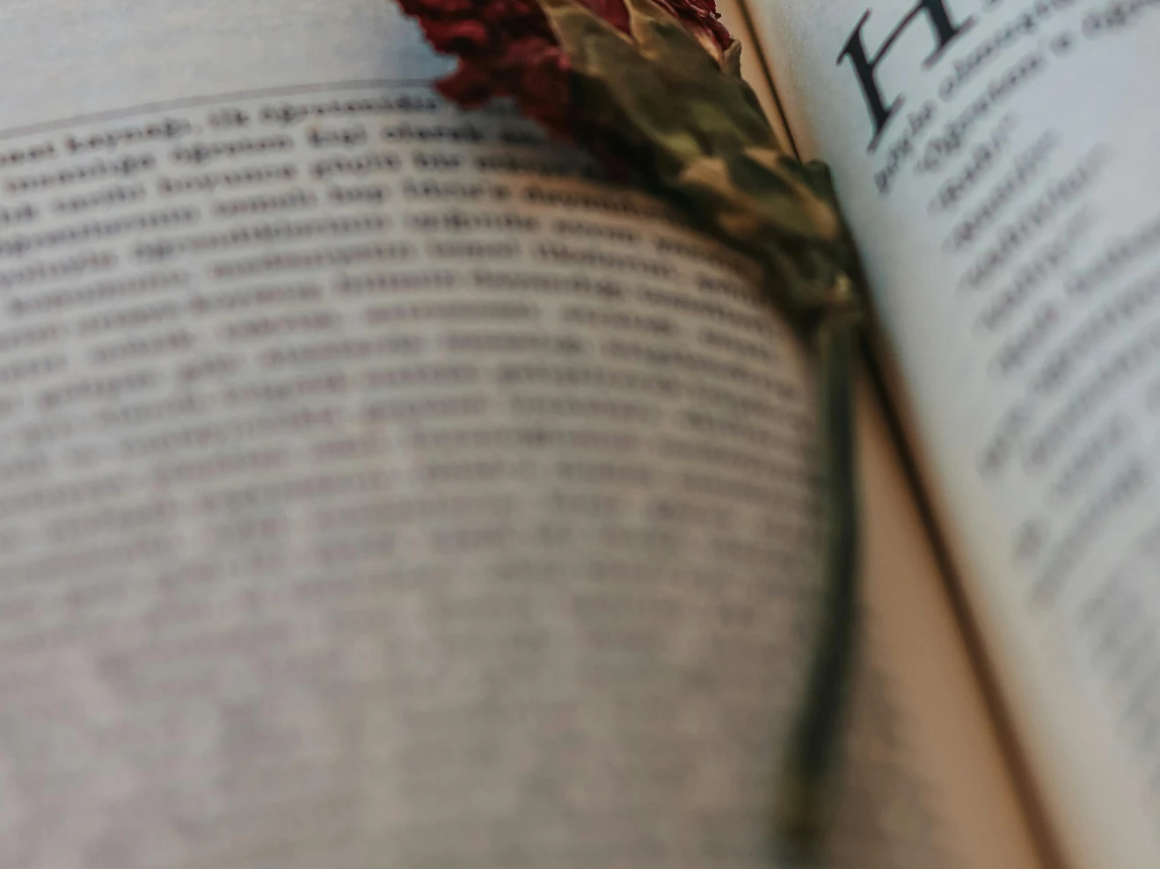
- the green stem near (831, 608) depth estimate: 253 mm.
